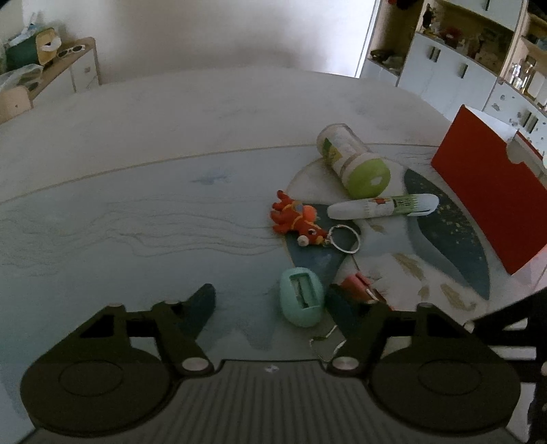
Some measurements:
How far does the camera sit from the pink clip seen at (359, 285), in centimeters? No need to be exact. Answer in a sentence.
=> From the lens, the pink clip seen at (359, 285) is about 15 centimeters away.
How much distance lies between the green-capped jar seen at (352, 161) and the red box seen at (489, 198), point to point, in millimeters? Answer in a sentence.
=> The red box seen at (489, 198) lies at a distance from the green-capped jar seen at (352, 161) of about 197 millimeters.
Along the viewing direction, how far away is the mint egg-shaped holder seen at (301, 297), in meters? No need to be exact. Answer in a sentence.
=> From where the picture was taken, the mint egg-shaped holder seen at (301, 297) is about 0.15 meters away.
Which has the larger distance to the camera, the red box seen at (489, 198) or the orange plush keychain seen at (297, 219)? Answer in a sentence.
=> Depth comparison of the red box seen at (489, 198) and the orange plush keychain seen at (297, 219): the farther is the red box.
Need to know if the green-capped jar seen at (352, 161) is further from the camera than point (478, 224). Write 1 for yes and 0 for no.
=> 0
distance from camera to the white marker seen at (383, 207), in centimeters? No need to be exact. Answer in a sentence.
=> In camera coordinates, the white marker seen at (383, 207) has a depth of 22 centimeters.
